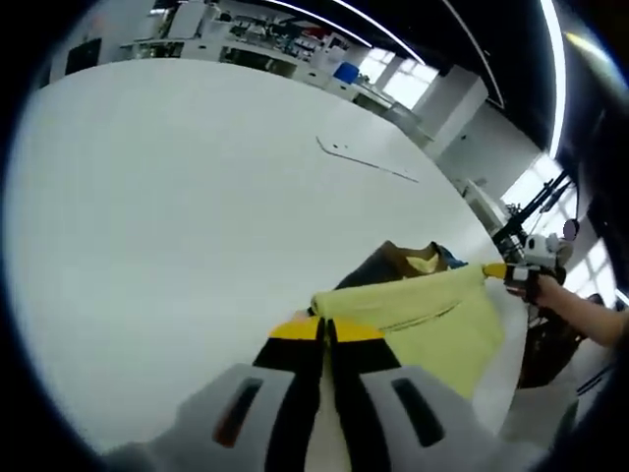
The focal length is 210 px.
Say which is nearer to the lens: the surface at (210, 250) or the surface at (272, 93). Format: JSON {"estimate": "surface at (210, 250)"}
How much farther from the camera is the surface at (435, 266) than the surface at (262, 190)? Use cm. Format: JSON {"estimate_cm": 5.8}
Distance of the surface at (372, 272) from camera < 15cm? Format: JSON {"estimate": false}
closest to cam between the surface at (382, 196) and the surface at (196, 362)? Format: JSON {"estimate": "surface at (196, 362)"}
